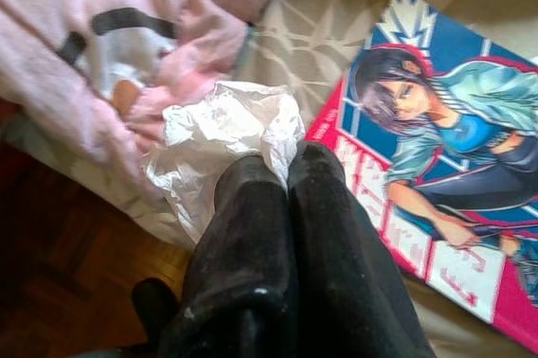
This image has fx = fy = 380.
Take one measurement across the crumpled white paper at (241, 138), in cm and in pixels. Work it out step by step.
Actual size ≈ 4.6 cm
Edge pixels: (160, 188), (297, 105)
Size in the image = √((297 - 160)² + (188 - 105)²) = 160 px
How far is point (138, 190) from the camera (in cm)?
27.9
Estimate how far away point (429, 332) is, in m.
0.247
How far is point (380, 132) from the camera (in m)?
0.240
